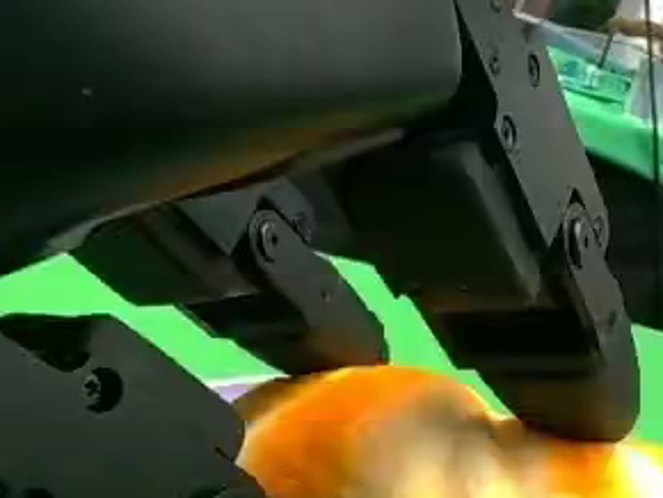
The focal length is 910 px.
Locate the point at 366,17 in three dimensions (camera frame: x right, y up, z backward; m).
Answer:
(0.003, 0.020, -0.081)

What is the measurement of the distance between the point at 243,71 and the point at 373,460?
0.260 ft

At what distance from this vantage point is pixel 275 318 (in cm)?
15.9

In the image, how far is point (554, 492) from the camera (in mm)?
136

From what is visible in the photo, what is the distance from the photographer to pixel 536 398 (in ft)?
0.439

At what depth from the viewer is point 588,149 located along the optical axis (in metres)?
0.847

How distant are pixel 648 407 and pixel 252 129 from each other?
1.205ft

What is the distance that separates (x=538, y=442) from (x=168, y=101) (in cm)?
9.5

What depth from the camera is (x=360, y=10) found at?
80 millimetres

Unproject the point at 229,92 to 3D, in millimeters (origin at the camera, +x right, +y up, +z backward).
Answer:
(-7, 12, -71)

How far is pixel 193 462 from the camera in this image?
10.1 cm

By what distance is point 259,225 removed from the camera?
15.1 cm

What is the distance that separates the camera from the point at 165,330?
0.352 meters

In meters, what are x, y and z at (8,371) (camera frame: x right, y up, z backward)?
(-0.029, -0.011, -0.087)

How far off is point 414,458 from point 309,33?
0.260ft

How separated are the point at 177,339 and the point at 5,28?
0.956ft

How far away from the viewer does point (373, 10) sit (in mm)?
81
